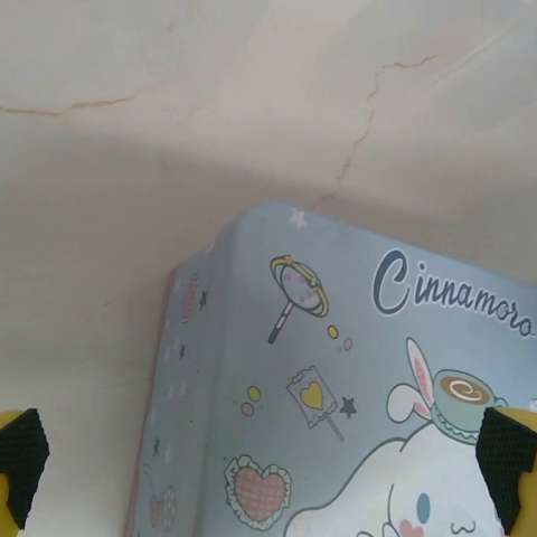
[request] You're trying to reach the cartoon-printed tin box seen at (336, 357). Move left or right? Reply in plain English.
[reply] To bring the tool in line with the cartoon-printed tin box, nudge it right.
[request] Given the gripper's current pointing direction, how far ahead of the fingertips is the cartoon-printed tin box in centimeters? Reply in plain English.
[reply] Looking down the gripper's axis, the fingertips are behind the cartoon-printed tin box by 3.5 cm.
